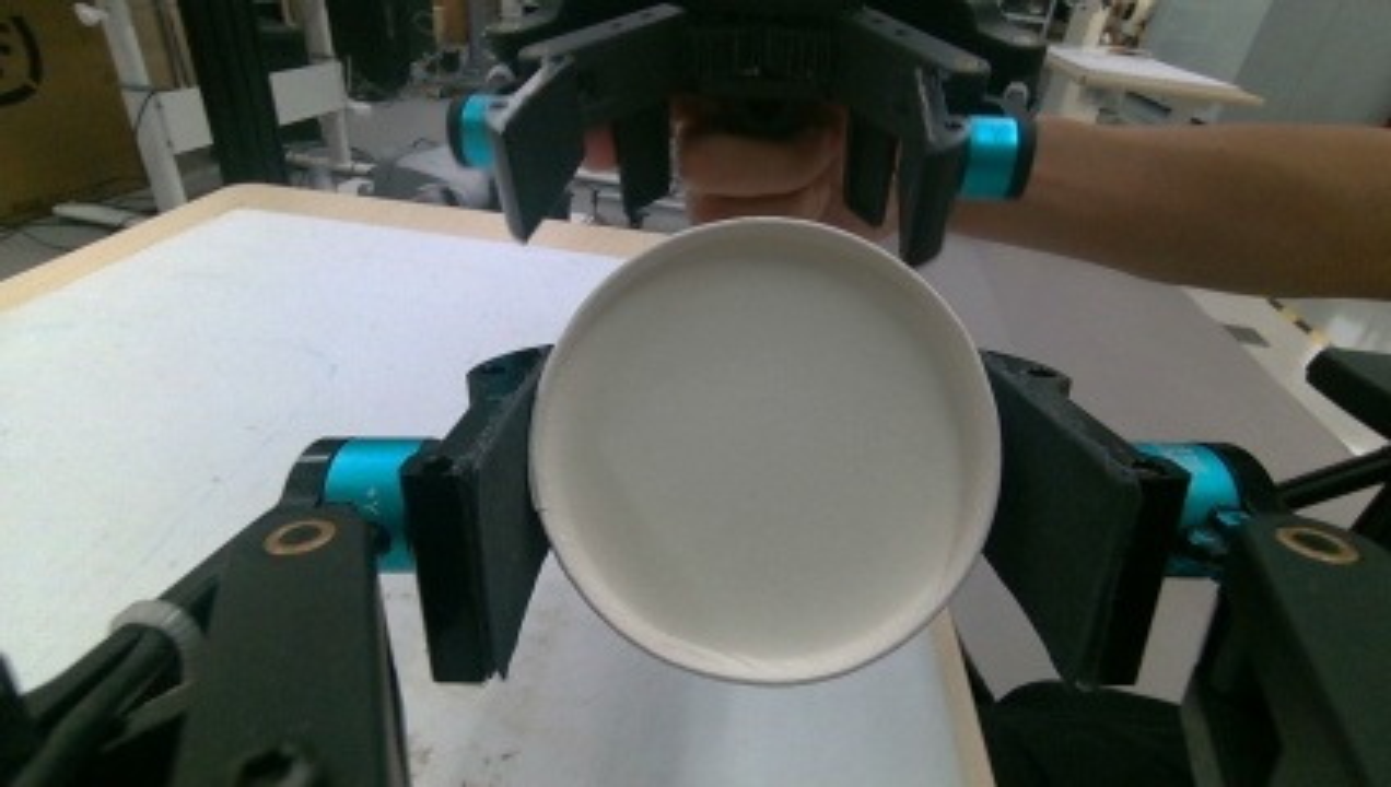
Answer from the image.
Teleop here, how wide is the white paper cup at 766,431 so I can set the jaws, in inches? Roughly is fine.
2 in

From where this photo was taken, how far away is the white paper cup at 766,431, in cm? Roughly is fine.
8 cm

